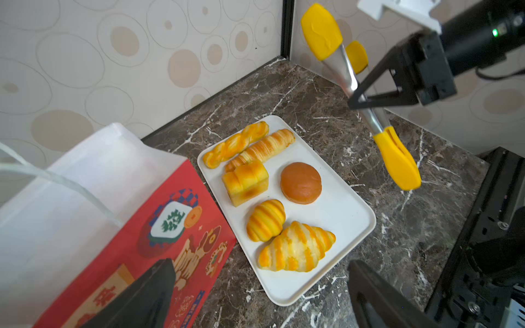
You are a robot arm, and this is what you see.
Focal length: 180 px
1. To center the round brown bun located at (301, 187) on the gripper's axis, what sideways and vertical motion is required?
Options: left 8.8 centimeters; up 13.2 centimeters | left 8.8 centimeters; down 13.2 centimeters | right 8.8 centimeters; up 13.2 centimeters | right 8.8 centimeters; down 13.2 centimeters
right 8.8 centimeters; down 13.2 centimeters
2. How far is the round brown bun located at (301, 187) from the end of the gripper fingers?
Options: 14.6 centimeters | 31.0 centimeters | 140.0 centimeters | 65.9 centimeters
31.0 centimeters
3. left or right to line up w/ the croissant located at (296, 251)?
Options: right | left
right
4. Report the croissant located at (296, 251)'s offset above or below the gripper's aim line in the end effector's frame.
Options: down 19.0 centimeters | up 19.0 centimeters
down 19.0 centimeters
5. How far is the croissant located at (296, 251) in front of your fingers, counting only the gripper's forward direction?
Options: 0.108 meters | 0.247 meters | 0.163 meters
0.163 meters
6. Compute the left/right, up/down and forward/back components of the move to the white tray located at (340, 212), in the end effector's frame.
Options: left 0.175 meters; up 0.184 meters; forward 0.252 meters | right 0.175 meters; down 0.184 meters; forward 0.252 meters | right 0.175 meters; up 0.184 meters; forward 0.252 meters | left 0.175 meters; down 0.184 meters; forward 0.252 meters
right 0.175 meters; down 0.184 meters; forward 0.252 meters
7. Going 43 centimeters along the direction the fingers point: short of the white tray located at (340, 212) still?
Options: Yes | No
No
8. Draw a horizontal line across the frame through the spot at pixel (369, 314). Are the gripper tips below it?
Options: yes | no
no
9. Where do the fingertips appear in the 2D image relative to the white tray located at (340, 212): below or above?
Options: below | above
below
